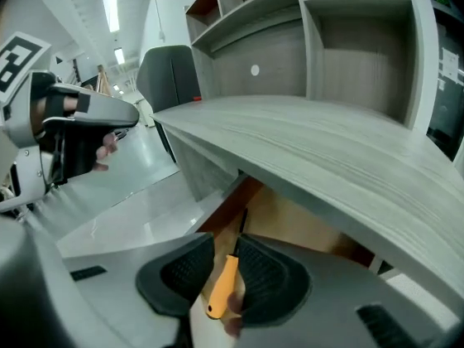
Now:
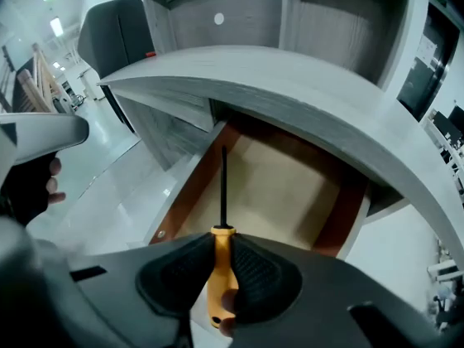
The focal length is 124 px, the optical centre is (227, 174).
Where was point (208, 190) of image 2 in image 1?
[229, 228]
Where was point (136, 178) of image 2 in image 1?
[169, 203]
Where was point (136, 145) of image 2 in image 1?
[175, 174]
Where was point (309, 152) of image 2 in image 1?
hidden
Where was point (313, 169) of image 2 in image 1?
hidden
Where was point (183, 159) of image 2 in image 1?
[214, 193]
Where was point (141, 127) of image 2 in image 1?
[182, 158]
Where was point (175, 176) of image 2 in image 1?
[203, 209]
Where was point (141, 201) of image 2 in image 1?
[168, 225]
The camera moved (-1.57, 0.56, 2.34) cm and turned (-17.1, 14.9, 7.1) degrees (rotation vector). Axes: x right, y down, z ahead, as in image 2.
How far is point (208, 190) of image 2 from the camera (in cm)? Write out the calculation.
Same point in image 1: (229, 228)
Lens distortion: small
Corrected for the turn = (229, 228) rotated by (17.1, -14.9, -7.1) degrees = (201, 190)
Disparity in x = 201 - 208 = -7 px, too small to triangulate
Depth by eye ≈ 19.3 cm
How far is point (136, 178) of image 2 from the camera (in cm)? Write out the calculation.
Same point in image 1: (169, 203)
Lens distortion: too large to triangulate
Depth by eye ≈ 80.2 cm
